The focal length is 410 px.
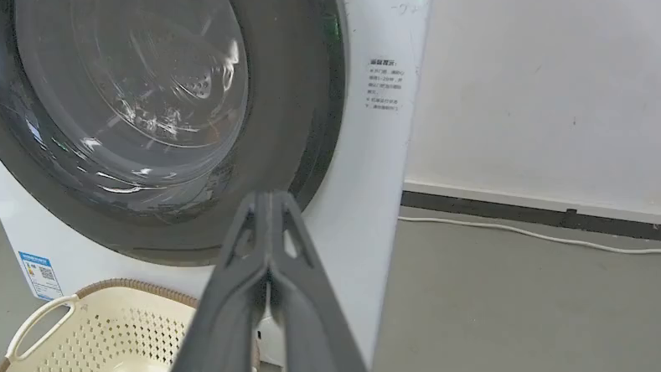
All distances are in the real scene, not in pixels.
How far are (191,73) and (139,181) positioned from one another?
0.16m

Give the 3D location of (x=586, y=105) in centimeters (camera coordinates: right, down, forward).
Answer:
(49.9, -16.0, 89.4)

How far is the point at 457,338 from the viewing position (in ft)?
2.44

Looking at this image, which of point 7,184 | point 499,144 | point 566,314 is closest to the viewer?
point 7,184

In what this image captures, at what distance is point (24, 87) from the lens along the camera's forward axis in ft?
1.50

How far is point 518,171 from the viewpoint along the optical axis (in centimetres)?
98.6

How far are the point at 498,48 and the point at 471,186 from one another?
0.32 metres

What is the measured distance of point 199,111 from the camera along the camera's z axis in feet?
1.55

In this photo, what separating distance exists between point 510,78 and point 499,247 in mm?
358

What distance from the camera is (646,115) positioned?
889 mm

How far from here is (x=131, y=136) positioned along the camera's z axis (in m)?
0.51

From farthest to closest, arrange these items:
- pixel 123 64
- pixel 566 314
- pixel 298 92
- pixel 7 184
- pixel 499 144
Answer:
pixel 499 144 → pixel 566 314 → pixel 7 184 → pixel 123 64 → pixel 298 92

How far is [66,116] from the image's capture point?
0.49m

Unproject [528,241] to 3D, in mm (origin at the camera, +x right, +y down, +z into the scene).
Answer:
(427, 122, 984)

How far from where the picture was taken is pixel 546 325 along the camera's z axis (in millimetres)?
783

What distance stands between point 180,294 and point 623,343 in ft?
2.41

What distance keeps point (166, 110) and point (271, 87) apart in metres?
0.18

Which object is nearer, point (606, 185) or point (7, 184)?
point (7, 184)

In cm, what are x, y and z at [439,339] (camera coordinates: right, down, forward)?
(18.1, 26.2, 74.1)

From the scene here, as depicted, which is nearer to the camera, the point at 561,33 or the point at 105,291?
the point at 105,291

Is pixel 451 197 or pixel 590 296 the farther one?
pixel 451 197

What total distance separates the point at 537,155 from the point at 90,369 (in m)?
0.96

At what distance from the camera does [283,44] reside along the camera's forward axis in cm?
35.2
